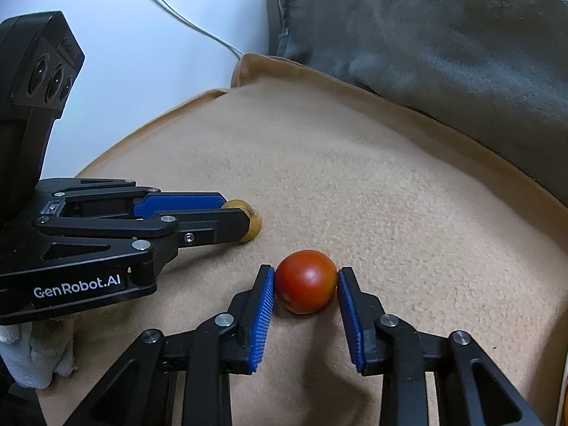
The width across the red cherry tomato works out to 31 millimeters.
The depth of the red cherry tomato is 109 millimeters.
